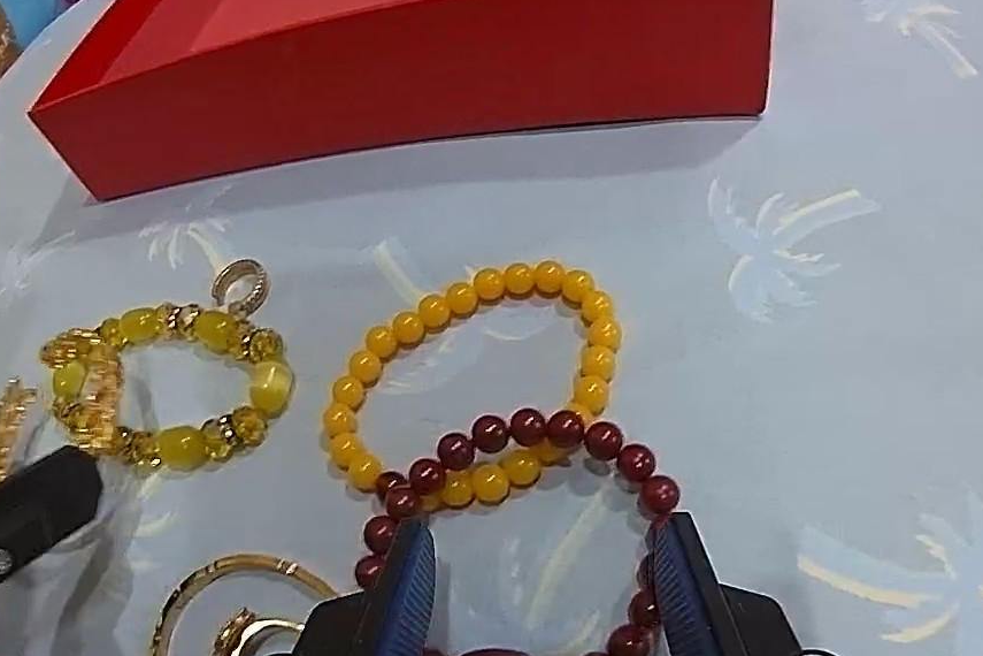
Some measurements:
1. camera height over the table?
13.7 cm
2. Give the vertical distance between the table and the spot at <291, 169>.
0.0 cm
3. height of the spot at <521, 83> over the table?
1.9 cm
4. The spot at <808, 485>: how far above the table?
0.0 cm
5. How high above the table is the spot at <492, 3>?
4.6 cm
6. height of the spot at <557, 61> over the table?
2.6 cm
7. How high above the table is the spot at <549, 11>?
4.2 cm
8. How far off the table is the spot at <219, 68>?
4.3 cm
